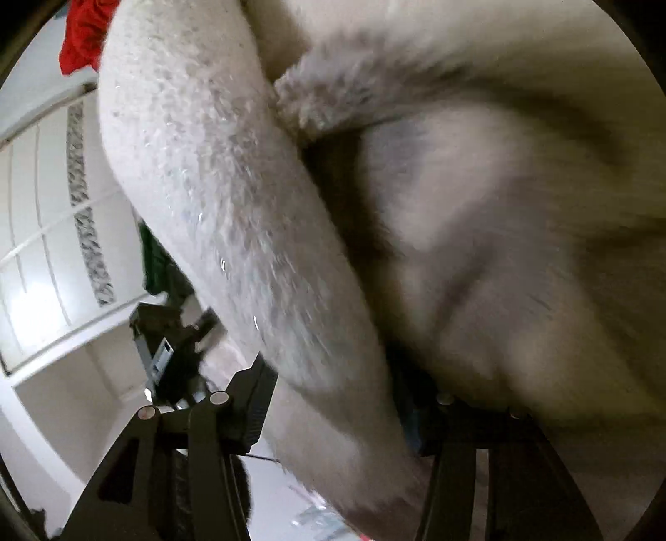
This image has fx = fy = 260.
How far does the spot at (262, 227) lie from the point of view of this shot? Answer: That's 2.9 inches.
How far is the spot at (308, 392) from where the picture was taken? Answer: 3.6 inches from the camera.
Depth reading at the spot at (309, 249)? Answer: Approximately 3.1 inches.
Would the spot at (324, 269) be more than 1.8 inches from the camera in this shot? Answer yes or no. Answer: Yes
